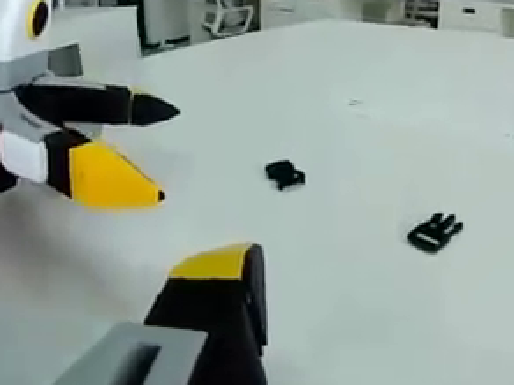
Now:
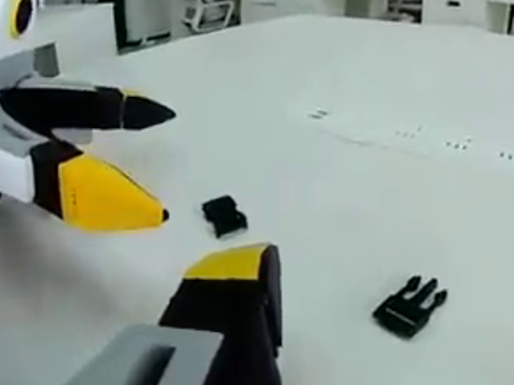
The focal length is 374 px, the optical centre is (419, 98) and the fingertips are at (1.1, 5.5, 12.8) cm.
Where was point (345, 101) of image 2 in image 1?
[368, 95]
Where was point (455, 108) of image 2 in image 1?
[470, 102]
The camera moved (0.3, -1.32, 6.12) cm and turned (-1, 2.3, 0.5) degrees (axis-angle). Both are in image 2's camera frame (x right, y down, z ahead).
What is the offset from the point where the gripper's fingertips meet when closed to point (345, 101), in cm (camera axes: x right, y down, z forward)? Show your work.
In image 1: (368, 95)
Lens distortion: small
Without the rotation = (368, 95) rotated by (1, -2.3, -0.5) degrees = (353, 89)
Disparity in y = 89 - 101 = -12 px
Pixels from centre = 89 - 98 = -9 px
Depth = (focal length * move down - pixels from centre * move ahead) / disparity = (374 * (-1.32) - (-9) * 6.12) / (-12) = (-493.68 - (-55.08)) / (-12) = -438.6 / (-12) = 36.6 cm
Right of the camera = (x - centre x) * depth / focal length = (345 - 419) * 36.6 / 374 = -7.2 cm
Down from the camera = (y - centre y) * depth / focal length = (101 - 98) * 36.6 / 374 = 0.3 cm
Offset = (right, down, depth) - fingertips = (-7.2, 0.3, 36.6) - (1.1, 5.5, 12.8) = (-8.3, -5.2, 23.8) cm
Between the fingers? no
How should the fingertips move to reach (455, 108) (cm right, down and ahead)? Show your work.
In image 1: (470, 102)
Lens distortion: small
Without the rotation = (470, 102) rotated by (1, -2.3, -0.5) degrees = (455, 95)
Disparity in y = 95 - 108 = -13 px
Pixels from centre = 95 - 98 = -3 px
Depth = (focal length * move down - pixels from centre * move ahead) / disparity = (374 * (-1.32) - (-3) * 6.12) / (-13) = (-493.68 - (-18.36)) / (-13) = -475.32 / (-13) = 36.6 cm
Right of the camera = (x - centre x) * depth / focal length = (455 - 419) * 36.6 / 374 = 3.5 cm
Down from the camera = (y - centre y) * depth / focal length = (108 - 98) * 36.6 / 374 = 1.0 cm
Offset = (right, down, depth) - fingertips = (3.5, 1.0, 36.6) - (1.1, 5.5, 12.8) = (2.4, -4.5, 23.8) cm
Between the fingers? no
